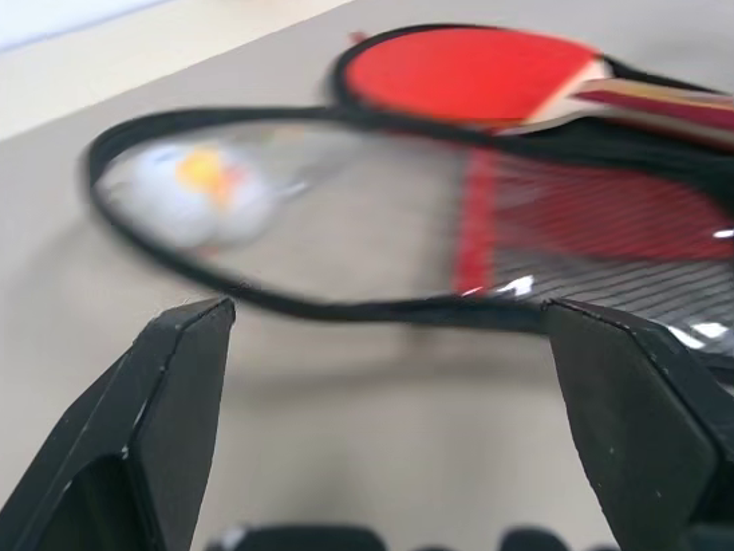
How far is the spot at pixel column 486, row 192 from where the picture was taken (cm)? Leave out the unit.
25
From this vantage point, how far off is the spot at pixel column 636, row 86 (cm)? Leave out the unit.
29
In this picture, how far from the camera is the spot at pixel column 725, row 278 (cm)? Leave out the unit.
20
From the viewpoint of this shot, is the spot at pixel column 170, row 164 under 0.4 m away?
yep
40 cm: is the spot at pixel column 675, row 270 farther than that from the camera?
nope
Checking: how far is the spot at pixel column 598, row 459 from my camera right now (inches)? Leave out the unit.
3
